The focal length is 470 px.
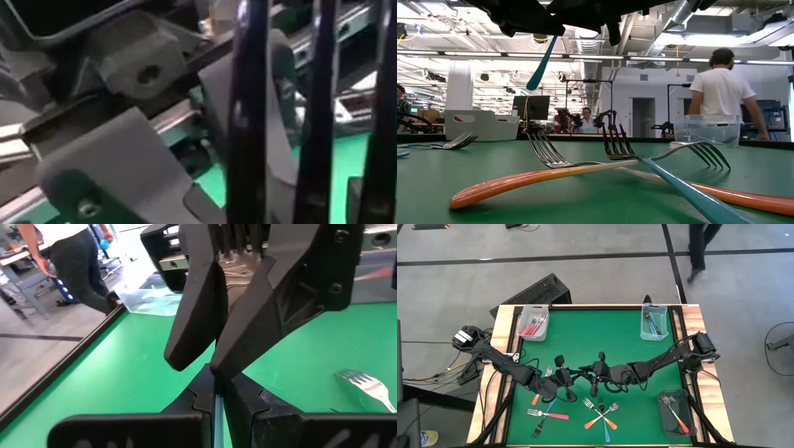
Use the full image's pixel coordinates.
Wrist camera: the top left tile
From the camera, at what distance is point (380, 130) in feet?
0.206

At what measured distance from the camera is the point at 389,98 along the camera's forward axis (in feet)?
0.203

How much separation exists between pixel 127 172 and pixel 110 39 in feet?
0.137

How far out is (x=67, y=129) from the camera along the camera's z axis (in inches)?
5.53

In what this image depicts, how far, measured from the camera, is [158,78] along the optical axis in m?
0.144

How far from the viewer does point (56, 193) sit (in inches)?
4.99

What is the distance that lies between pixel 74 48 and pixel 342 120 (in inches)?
16.48

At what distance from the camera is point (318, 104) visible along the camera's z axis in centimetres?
6.6

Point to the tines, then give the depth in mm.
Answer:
(383, 74), 62 mm

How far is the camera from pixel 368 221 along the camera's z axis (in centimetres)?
6.5

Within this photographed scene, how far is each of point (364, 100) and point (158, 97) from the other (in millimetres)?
461

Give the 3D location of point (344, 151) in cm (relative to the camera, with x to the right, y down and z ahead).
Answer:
(15.8, 4.2, 49.0)

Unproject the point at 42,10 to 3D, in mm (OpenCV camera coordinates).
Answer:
(-41, -27, 132)

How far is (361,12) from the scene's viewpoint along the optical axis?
16.6 centimetres

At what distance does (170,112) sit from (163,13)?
0.031 m
